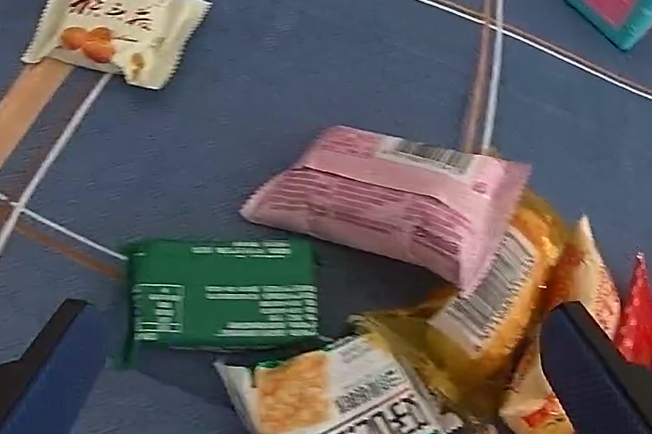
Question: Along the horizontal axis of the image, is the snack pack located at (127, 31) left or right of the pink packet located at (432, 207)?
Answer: left

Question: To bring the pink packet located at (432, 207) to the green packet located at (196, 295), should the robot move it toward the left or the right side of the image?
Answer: left

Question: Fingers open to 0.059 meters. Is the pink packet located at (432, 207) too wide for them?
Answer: no

